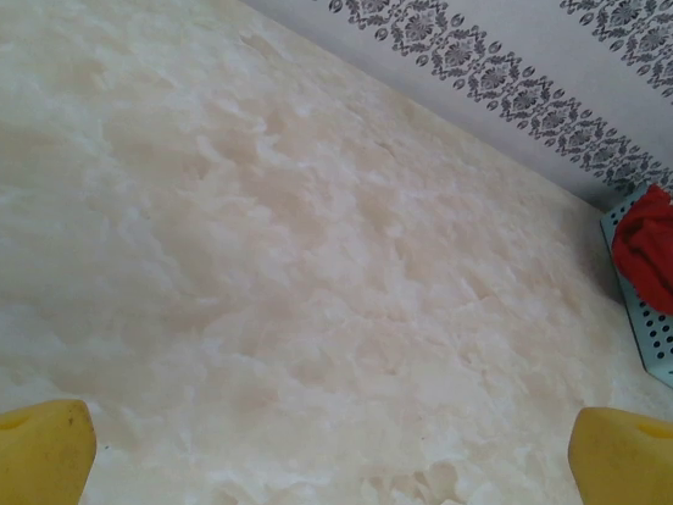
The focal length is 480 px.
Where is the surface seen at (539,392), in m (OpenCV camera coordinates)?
(0.180, 0.124, 0.426)

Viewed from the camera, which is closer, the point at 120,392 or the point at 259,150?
the point at 120,392

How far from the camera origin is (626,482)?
0.260 feet

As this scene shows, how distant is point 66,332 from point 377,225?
25.6 cm

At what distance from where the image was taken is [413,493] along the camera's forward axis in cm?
29.7

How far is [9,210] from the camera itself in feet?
0.795

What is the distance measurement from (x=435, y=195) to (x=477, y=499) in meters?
0.283

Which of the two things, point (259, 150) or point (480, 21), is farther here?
point (480, 21)

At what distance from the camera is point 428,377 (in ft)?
1.169

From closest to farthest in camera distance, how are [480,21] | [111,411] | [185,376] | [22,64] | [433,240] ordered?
1. [111,411]
2. [185,376]
3. [22,64]
4. [433,240]
5. [480,21]

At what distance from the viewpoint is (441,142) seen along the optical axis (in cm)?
56.7

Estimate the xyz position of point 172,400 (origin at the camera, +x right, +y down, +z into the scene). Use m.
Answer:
(-0.084, 0.075, 0.242)

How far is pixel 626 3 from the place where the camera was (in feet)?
1.666

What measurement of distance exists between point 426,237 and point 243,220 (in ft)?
0.615

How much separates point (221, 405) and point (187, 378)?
23 millimetres

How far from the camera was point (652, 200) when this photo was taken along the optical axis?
643 mm

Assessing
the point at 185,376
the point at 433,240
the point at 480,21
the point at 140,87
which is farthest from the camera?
the point at 480,21

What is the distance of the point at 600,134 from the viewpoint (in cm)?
65.8

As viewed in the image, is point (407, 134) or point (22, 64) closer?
point (22, 64)

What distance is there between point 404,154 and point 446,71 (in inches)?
5.49

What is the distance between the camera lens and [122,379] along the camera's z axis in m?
0.233

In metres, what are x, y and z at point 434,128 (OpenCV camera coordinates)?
(0.117, -0.148, 0.573)

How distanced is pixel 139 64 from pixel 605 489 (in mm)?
373
